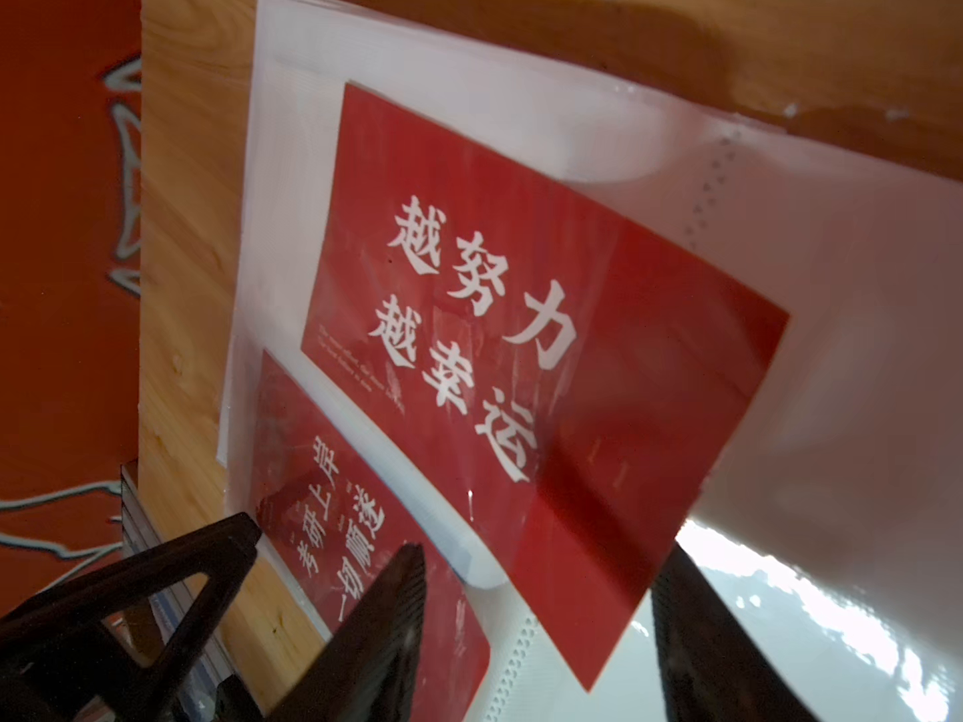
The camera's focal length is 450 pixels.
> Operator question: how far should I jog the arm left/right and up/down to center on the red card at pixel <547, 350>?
right 0.0 in; up 1.2 in
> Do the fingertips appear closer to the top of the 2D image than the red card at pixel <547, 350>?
no
